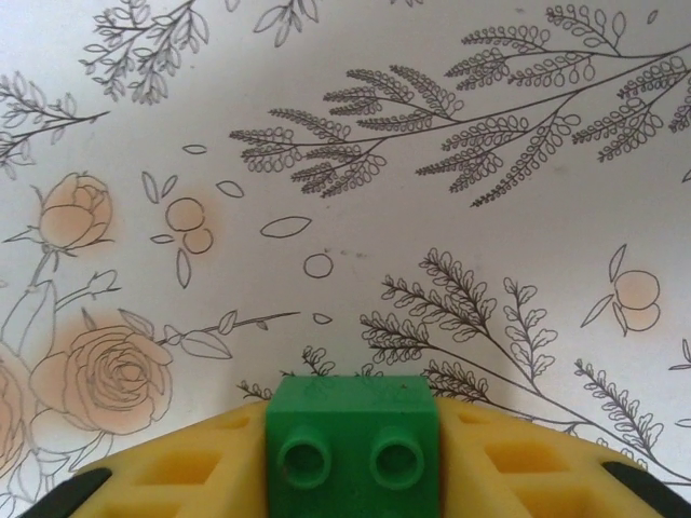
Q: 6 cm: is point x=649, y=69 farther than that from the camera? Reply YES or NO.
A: YES
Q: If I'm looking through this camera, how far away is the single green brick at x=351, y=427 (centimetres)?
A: about 8 cm
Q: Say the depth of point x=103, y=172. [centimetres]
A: about 10 cm
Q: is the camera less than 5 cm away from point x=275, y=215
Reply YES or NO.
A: NO
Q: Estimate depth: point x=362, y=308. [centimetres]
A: about 9 cm
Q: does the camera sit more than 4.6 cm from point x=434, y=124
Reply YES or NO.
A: YES
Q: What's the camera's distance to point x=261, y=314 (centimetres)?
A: about 10 cm
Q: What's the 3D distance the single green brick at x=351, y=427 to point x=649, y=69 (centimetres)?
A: about 10 cm
